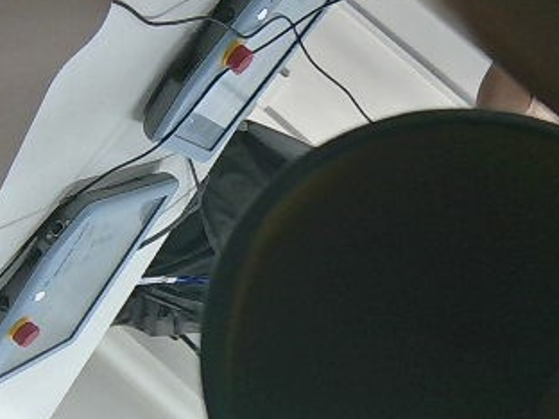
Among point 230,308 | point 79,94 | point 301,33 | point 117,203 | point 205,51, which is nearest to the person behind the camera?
point 230,308

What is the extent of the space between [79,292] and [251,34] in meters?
0.396

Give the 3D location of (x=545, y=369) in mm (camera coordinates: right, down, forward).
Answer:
(48, 29, 146)

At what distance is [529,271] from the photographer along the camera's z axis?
140 mm

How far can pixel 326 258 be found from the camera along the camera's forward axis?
0.136m

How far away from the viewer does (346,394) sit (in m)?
0.145

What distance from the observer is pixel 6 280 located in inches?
35.85

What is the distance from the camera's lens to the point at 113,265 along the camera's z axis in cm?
109.1

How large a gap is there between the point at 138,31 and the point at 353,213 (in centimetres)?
66.1

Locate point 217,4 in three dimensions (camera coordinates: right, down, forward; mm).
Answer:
(-61, -205, 859)

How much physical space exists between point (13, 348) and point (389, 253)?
91.6 centimetres

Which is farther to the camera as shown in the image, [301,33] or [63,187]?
[301,33]

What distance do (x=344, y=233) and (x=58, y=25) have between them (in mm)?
317

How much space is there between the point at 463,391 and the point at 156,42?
2.296 ft

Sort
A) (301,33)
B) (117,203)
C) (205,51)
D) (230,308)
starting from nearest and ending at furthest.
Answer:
(230,308)
(205,51)
(117,203)
(301,33)

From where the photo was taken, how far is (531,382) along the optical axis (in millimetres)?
147

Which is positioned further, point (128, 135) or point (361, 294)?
point (128, 135)

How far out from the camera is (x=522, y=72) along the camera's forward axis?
0.119 m

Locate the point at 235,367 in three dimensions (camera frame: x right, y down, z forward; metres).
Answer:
(-0.007, 0.024, 0.128)

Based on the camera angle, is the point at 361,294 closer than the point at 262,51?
Yes

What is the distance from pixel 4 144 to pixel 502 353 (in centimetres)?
37.2

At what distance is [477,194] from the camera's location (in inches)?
5.24

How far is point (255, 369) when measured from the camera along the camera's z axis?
0.132m
